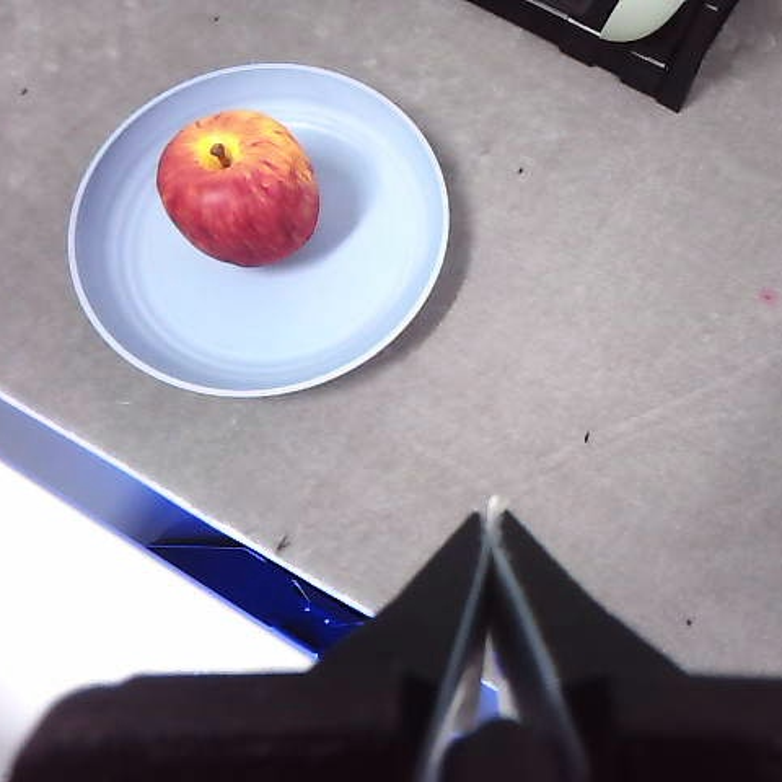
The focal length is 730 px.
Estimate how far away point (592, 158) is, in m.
0.438
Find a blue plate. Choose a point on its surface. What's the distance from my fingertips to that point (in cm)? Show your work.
Where the fingertips would meet: pixel (493, 530), depth ≈ 13.4 cm
Blue plate: pixel (210, 326), depth ≈ 39.1 cm
Ahead = object depth - fingertip depth = 39.1 - 13.4 = 25.7 cm
Right of the fingertips ≈ -15.0 cm
Down from the fingertips ≈ -5.9 cm
Distance = √(ahead² + right² + down²) = √(25.7² + (-15.0)² + (-5.9)²) = 30.3 cm
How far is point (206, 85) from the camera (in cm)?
41.3
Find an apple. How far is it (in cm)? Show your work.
Position in the image: (237, 183)
Edges: (173, 222), (307, 155)
Apparent size = √((307 - 173)² + (222 - 155)²) = 150 px
True size ≈ 7.1 cm
Distance from the camera = focal length × true size / apparent size = 730 × 7.1 / 150 = 34.6 cm
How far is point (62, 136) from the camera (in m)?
0.429
